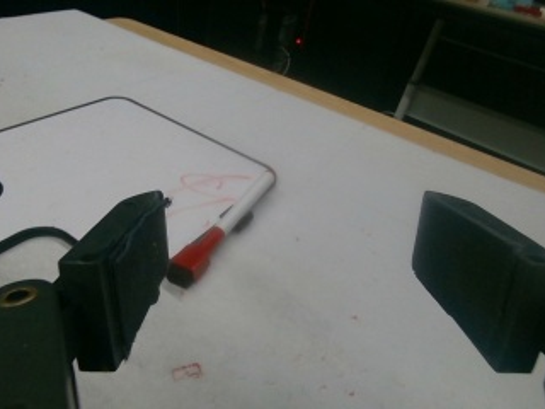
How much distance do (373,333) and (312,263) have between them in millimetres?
58

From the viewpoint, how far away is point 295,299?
0.223 metres

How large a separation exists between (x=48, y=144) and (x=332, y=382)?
0.275m

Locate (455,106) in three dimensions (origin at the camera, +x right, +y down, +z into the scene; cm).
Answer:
(76.8, -41.2, 157.1)

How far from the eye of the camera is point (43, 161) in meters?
0.276

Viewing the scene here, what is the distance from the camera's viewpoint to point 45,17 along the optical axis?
53.5cm

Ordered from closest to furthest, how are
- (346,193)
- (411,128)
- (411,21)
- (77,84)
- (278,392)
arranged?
(278,392) → (346,193) → (77,84) → (411,128) → (411,21)

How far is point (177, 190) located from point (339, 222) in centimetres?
12.6

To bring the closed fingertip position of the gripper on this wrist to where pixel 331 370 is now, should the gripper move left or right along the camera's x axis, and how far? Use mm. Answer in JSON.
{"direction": "right", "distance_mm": 25}

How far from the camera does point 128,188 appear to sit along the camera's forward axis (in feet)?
0.884

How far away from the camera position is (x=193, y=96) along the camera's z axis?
1.372 feet

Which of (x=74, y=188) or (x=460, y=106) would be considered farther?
(x=460, y=106)

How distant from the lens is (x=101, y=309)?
0.067m

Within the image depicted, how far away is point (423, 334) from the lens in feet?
0.721

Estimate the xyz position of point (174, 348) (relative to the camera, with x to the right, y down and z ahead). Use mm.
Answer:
(-49, 73, 185)

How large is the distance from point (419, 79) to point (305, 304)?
1618 mm

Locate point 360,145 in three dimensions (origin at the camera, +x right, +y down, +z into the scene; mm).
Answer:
(93, -62, 395)

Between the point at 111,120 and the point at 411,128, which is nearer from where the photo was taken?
the point at 111,120

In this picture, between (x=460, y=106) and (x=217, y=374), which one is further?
(x=460, y=106)

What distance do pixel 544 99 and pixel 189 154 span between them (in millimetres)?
1558

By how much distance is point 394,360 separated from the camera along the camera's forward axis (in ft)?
0.665

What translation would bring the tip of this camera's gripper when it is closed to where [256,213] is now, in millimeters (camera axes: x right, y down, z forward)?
(-18, 1, 165)

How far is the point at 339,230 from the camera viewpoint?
28.0 cm

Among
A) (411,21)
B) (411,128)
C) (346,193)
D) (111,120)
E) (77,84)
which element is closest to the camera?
(346,193)

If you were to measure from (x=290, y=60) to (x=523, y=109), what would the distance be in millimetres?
1126

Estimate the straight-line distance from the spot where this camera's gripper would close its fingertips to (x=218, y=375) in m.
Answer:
0.106

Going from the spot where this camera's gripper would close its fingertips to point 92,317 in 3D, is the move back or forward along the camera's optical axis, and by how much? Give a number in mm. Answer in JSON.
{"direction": "back", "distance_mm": 45}
